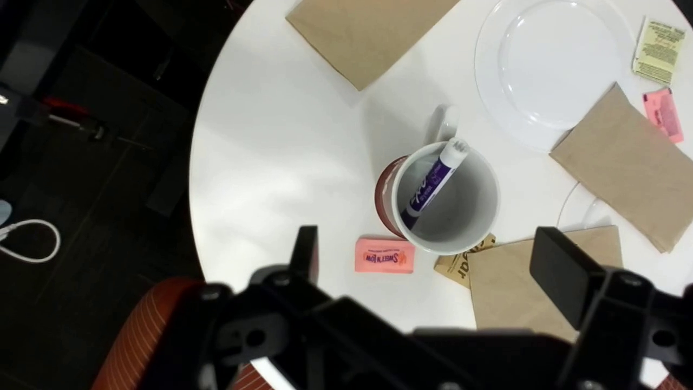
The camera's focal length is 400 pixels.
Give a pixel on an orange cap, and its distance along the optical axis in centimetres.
not visible
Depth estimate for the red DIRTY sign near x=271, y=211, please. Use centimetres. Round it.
no red DIRTY sign visible
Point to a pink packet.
x=385, y=255
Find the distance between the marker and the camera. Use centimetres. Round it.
34 cm
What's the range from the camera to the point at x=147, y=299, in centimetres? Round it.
74 cm
